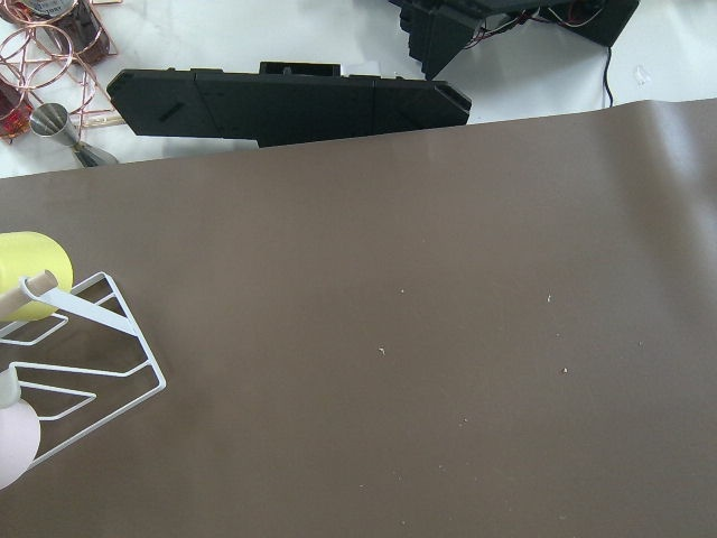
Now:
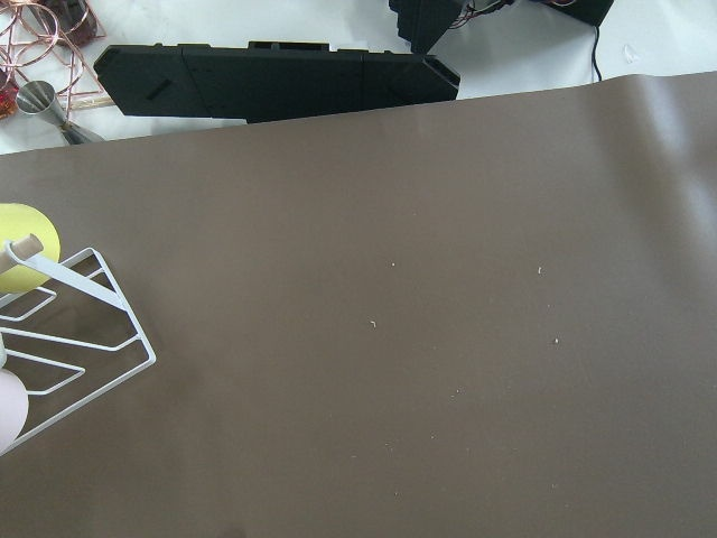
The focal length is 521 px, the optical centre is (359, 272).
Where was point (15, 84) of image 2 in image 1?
[28, 103]
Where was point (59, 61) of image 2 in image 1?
[72, 79]
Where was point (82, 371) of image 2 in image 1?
[93, 397]
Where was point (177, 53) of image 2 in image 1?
[189, 77]
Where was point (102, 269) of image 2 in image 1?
[113, 294]
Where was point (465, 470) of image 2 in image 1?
[473, 500]
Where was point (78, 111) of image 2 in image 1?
[91, 129]
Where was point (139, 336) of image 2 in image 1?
[149, 362]
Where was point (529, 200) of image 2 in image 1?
[539, 227]
